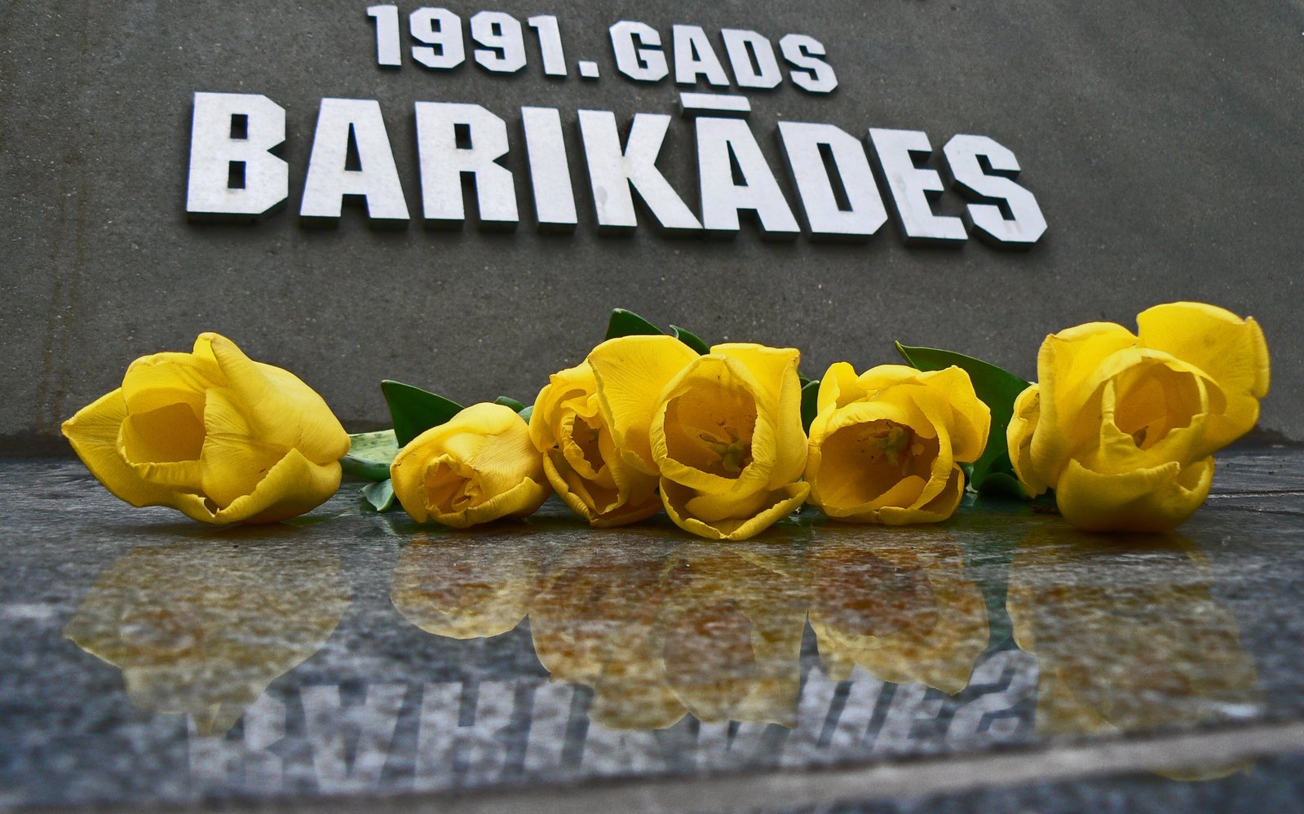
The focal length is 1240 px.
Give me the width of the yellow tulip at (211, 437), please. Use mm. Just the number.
47
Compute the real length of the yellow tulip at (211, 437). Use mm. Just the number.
72
